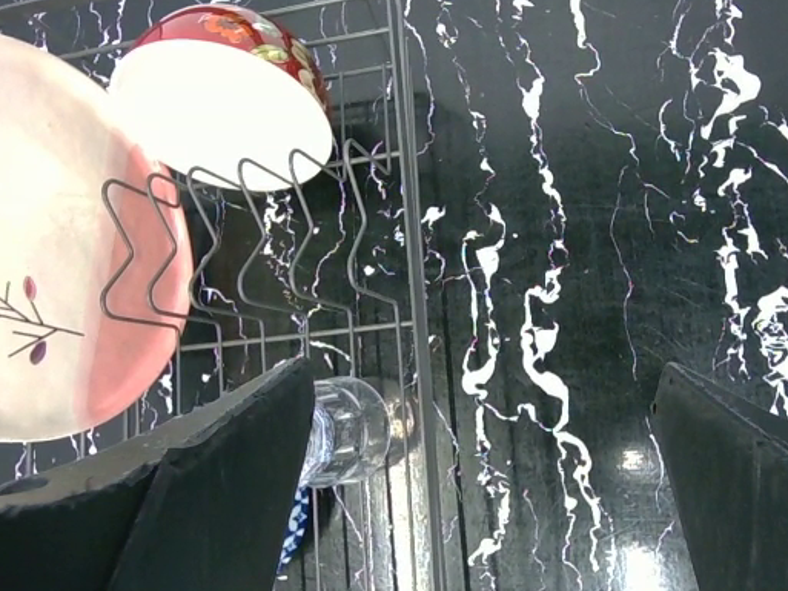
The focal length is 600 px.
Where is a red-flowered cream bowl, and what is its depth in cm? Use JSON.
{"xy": [218, 86], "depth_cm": 31.3}
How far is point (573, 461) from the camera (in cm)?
35.8
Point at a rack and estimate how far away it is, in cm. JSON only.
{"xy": [297, 277], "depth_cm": 40.6}
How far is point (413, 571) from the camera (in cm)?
36.7
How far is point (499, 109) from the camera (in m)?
0.395
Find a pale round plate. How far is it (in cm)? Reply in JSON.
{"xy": [68, 366], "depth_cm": 32.3}
